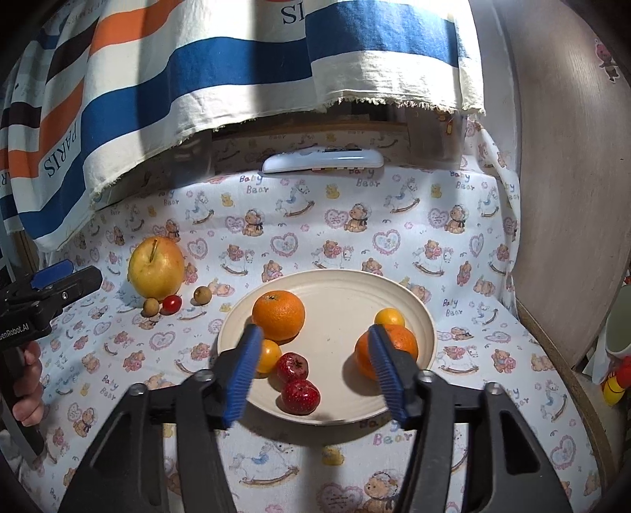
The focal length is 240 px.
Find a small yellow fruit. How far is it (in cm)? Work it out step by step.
Location: (389, 316)
Edge pixels: (375, 315), (403, 317)
Size in pixels = sqrt((403 - 375)^2 + (317 - 315)^2) = 28 px
Real size: about 2.6 cm
Distance = focal length * real size / size in pixels = 240 * 2.6 / 28 = 22.3 cm
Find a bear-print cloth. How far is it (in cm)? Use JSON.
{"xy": [441, 234], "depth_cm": 27.5}
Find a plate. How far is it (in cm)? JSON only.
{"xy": [342, 302], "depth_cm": 26.5}
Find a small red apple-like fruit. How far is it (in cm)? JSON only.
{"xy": [301, 396], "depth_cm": 14.7}
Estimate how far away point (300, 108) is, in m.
0.271
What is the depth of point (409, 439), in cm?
12.7
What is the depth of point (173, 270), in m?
0.278
